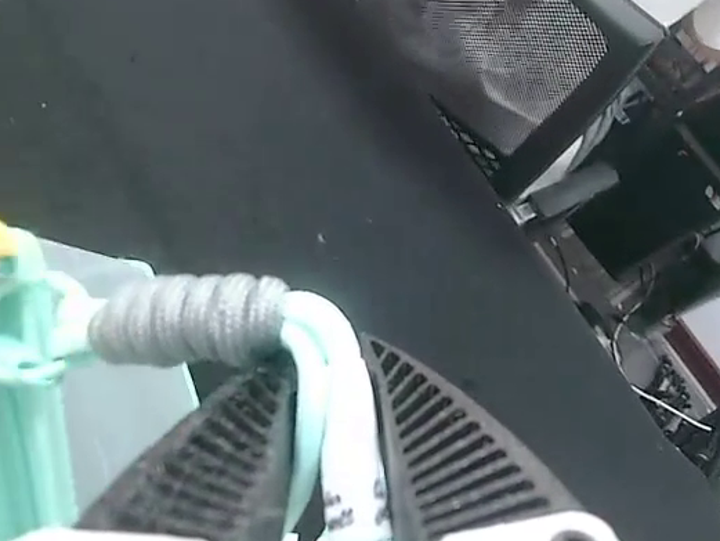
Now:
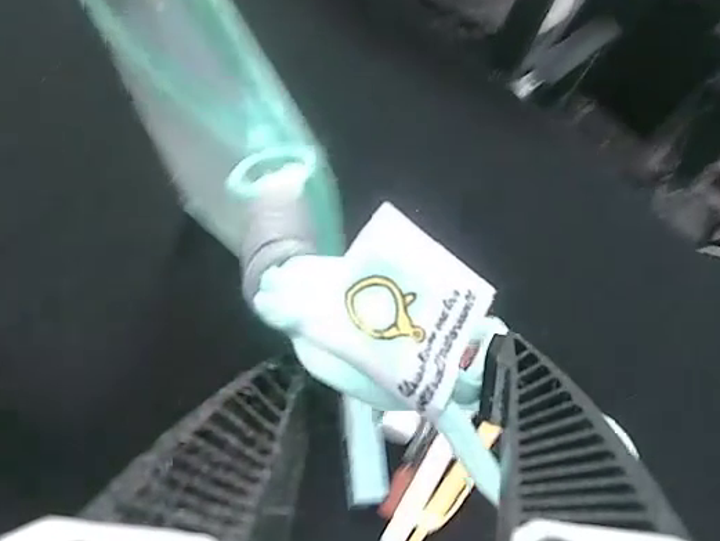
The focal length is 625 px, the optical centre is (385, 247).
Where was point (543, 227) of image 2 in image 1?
[514, 379]
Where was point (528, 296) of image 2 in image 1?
hidden
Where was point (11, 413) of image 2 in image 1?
out of view
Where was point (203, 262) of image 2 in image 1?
hidden
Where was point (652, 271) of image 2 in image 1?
[611, 450]
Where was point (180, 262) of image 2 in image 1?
hidden
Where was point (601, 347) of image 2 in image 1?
hidden
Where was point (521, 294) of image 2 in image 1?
hidden
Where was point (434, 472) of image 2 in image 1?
out of view
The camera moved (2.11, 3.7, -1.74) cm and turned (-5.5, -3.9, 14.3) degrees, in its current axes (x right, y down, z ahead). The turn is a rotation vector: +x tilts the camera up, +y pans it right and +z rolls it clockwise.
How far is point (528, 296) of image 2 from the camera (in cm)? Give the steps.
Same point in image 1: hidden, so can't triangulate
Depth by eye ≈ 43.1 cm
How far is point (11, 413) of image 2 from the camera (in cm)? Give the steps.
Same point in image 1: out of view, so can't triangulate
Depth by eye ≈ 31.0 cm
